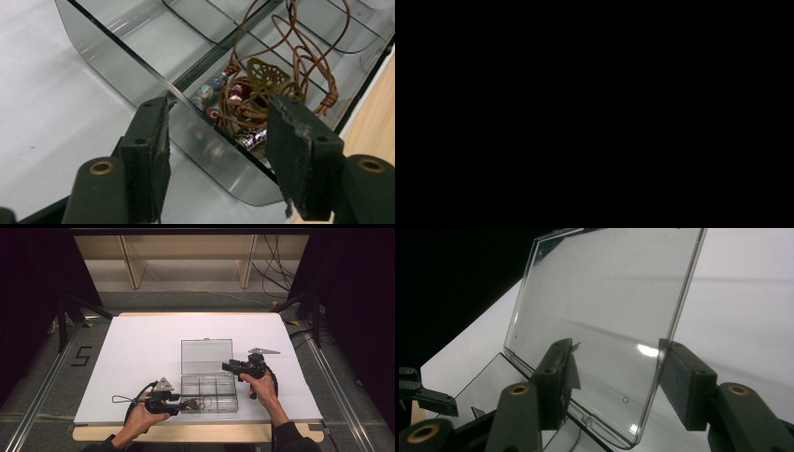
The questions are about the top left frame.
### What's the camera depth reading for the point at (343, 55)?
0.180 m

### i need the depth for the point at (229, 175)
0.115 m

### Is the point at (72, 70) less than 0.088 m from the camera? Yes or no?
no

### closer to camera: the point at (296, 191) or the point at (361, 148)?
the point at (296, 191)

